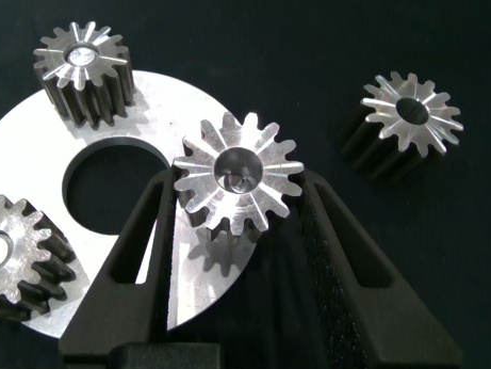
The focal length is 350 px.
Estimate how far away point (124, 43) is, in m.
0.204
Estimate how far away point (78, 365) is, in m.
0.065
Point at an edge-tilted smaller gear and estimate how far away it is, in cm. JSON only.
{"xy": [233, 182], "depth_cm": 11.6}
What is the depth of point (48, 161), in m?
0.160
